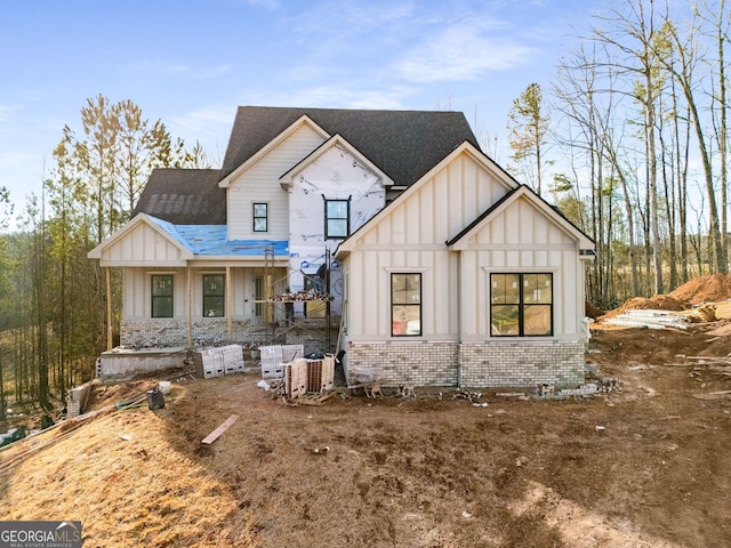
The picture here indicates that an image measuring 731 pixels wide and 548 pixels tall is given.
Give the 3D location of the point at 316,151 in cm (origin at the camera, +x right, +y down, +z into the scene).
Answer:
(-169, -428, 1440)

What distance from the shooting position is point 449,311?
10305 millimetres

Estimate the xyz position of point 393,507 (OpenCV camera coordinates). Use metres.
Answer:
(0.40, 3.32, 5.86)

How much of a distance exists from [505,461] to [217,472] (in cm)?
475

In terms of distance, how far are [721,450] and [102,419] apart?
40.4 feet

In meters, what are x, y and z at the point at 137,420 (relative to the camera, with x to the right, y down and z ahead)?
(-4.94, 3.18, 8.95)

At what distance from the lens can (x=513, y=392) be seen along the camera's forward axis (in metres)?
9.88

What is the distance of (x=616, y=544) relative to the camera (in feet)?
16.4

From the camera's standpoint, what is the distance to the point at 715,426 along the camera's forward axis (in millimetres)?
7816

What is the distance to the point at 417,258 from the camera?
10.2 meters

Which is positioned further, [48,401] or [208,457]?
[48,401]

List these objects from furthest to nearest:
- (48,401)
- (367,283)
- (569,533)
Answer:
(48,401) → (367,283) → (569,533)

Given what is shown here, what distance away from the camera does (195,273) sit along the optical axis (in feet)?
50.9

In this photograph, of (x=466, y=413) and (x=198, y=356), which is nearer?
(x=466, y=413)

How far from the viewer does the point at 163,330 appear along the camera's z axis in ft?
50.2

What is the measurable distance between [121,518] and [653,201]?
82.2 feet

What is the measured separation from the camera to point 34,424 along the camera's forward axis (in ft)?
51.1

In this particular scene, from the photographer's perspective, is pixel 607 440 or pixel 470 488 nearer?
pixel 470 488

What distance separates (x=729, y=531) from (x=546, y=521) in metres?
2.11

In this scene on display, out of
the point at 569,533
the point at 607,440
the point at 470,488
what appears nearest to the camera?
the point at 569,533

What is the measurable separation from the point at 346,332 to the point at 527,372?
473 centimetres

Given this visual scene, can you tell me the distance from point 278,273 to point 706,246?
105ft

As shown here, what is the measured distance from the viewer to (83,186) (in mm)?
22438
